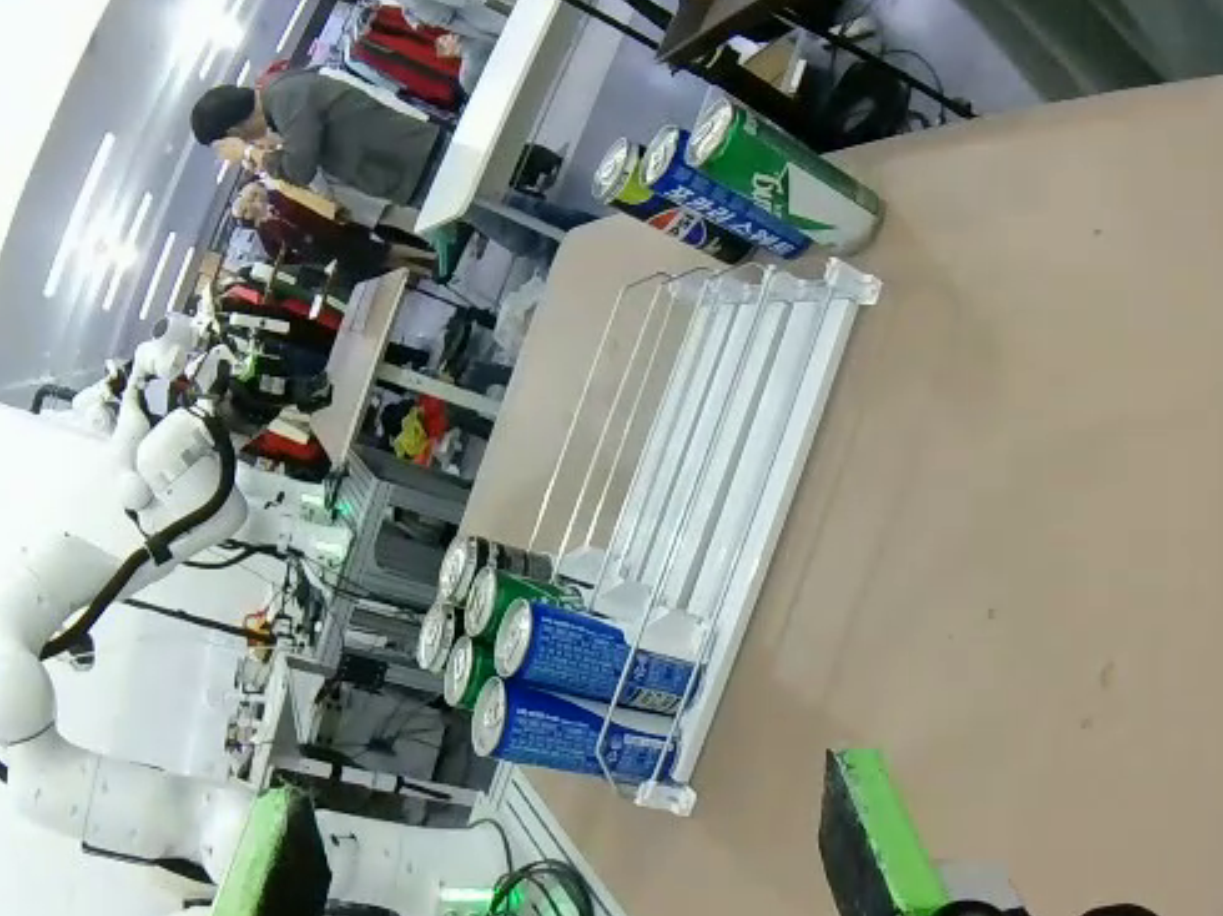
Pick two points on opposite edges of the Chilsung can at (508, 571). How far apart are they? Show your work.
Physical size ≈ 8.8 cm
Endpoints: (440, 571), (552, 571)
Apparent size = 552 - 440 = 112 px
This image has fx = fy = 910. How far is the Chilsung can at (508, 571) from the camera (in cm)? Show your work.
Distance = focal length · physical size / apparent size = 910 · 8.8 / 112 = 71.5 cm
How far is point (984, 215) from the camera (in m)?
0.488
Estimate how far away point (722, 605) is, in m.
0.612
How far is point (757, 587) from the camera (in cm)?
59.2
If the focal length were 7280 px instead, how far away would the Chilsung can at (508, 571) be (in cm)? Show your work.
Distance = focal length · physical size / apparent size = 7280 · 8.8 / 112 = 572.0 cm
